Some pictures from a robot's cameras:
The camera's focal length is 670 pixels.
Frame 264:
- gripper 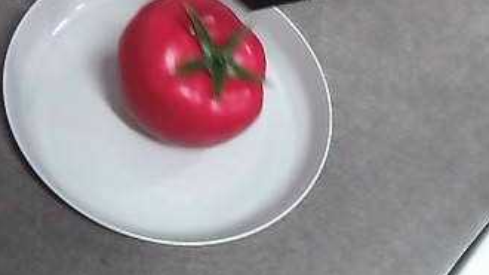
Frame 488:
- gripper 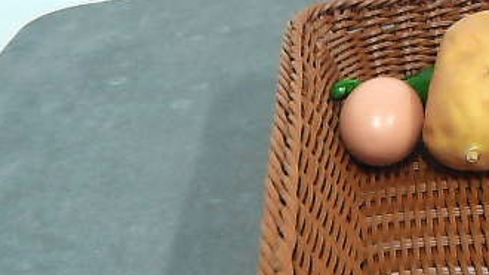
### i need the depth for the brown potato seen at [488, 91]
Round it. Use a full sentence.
Looking through the camera, the brown potato seen at [488, 91] is about 0.30 m away.

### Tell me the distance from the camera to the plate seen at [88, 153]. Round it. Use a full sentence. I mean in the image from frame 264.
From the look of it, the plate seen at [88, 153] is 0.37 m from the camera.

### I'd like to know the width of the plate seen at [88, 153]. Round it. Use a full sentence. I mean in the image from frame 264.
Edge to edge, the plate seen at [88, 153] spans 0.19 m.

